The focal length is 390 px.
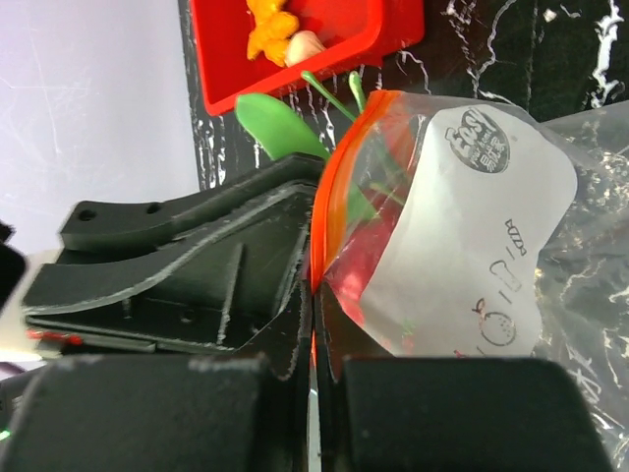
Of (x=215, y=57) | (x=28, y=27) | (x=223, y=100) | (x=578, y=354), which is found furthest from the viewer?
(x=28, y=27)

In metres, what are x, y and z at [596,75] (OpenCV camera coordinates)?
(0.174, -0.103, 0.238)

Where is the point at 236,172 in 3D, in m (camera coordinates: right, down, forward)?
(-0.130, -0.107, 0.611)

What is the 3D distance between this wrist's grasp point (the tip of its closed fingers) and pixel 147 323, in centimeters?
6.9

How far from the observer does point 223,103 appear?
440 mm

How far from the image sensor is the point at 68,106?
1.989ft

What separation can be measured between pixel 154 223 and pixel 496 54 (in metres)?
0.267

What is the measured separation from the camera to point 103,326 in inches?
5.84

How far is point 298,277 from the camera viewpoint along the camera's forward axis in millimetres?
151

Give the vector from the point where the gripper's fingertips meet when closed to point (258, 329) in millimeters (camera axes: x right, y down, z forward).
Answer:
(-24, 19, 16)

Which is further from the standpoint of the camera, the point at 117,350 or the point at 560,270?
the point at 560,270

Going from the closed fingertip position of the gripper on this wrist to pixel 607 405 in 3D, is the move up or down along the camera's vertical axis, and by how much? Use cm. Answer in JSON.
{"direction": "down", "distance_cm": 9.4}

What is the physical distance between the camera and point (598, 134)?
0.243m

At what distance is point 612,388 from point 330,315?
0.860 ft

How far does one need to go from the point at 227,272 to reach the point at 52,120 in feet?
2.038

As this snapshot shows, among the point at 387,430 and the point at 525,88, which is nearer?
the point at 387,430

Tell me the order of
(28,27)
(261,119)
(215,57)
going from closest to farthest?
(261,119), (215,57), (28,27)

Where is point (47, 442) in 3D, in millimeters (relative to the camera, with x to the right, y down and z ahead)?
(-21, 16, 30)

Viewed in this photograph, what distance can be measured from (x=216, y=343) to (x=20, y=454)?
0.436 feet

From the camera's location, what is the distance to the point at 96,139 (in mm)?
639

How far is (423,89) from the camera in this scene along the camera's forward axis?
33.2 centimetres

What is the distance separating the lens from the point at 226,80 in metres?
0.478

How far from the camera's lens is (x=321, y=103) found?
431 millimetres

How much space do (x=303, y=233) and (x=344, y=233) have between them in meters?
0.015

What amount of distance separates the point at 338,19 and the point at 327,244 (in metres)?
0.341

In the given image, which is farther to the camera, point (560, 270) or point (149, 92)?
point (149, 92)

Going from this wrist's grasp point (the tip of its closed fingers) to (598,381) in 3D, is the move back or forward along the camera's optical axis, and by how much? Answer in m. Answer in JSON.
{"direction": "forward", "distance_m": 0.113}
